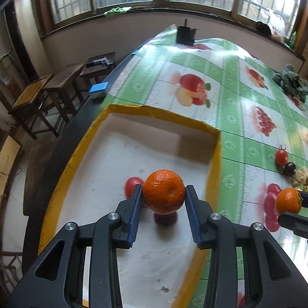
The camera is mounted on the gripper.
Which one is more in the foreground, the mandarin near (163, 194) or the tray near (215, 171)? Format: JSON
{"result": "mandarin"}

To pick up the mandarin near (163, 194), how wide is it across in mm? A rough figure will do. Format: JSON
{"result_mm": 33}

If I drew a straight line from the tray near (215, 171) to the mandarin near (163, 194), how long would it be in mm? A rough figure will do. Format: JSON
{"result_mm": 105}

